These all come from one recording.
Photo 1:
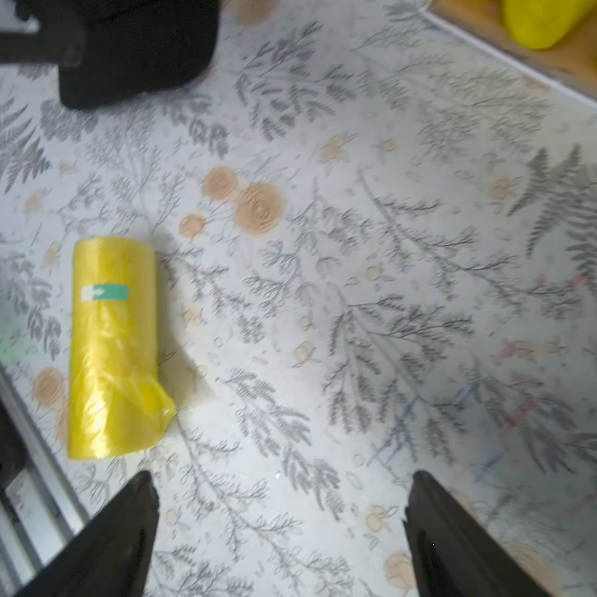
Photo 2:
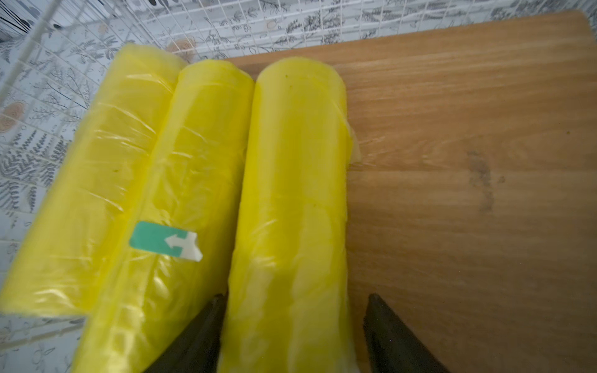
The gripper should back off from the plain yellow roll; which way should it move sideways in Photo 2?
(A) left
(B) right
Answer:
B
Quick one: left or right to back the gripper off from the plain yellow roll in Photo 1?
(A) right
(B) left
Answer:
B
